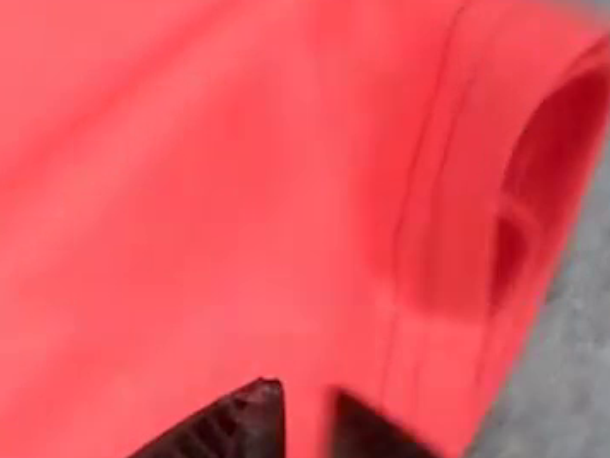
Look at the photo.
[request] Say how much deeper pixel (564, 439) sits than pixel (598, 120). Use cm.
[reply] 3.6 centimetres
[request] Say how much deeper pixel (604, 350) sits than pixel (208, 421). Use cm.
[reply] 7.1 centimetres
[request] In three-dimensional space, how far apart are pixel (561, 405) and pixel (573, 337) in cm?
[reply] 2.0 centimetres
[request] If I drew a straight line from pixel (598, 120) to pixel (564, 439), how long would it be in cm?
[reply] 8.5 centimetres
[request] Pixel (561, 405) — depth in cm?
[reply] 19.4 centimetres
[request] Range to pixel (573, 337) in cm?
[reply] 18.8 centimetres
